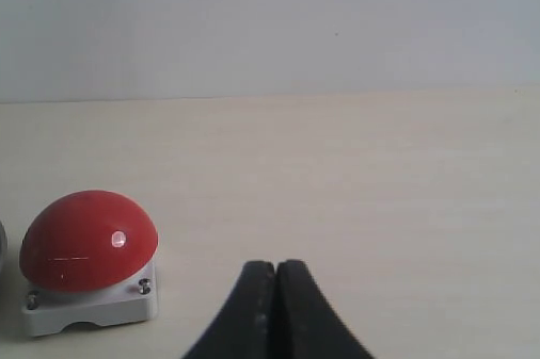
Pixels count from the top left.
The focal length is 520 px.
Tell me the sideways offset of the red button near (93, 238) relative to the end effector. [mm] The side-to-side move that centers the gripper on the red button near (93, 238) is 114 millimetres left.
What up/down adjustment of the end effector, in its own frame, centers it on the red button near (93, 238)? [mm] The TCP, moving up or down in the gripper's own frame to center on the red button near (93, 238), needs to go 98 millimetres down.
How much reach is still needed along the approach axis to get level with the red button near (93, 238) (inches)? In the gripper's forward direction, the gap from the tips to the red button near (93, 238) measures 8.0 inches.
